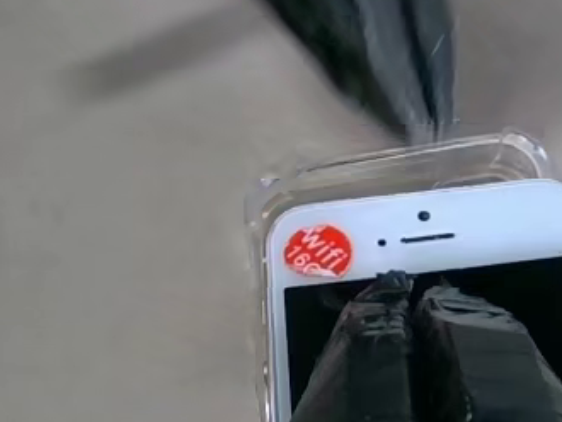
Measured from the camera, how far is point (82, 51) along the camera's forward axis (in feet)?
0.503

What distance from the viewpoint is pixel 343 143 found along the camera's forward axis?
0.134 meters

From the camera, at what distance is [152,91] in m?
0.146

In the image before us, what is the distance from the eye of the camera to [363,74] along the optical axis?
0.114 m

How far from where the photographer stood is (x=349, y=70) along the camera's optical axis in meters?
0.118

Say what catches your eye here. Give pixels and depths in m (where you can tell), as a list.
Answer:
- clear plastic phone case [394, 165]
- white smartphone [428, 232]: 0.116 m

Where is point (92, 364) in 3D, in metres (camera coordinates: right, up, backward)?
(-0.032, -0.027, -0.117)

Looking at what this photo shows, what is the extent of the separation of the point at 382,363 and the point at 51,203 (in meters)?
0.087

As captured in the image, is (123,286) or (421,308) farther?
(123,286)

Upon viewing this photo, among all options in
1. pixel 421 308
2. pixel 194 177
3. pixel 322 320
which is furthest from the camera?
pixel 194 177

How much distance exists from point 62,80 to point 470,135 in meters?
0.087

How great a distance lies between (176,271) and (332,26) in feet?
0.168

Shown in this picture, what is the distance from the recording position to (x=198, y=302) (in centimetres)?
12.1

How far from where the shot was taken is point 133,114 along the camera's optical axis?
14.4 cm

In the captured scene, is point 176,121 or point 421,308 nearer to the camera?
point 421,308

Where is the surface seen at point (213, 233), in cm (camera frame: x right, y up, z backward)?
(-1.2, -0.4, -12.8)

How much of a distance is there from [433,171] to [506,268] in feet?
0.086

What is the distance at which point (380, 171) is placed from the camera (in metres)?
0.128
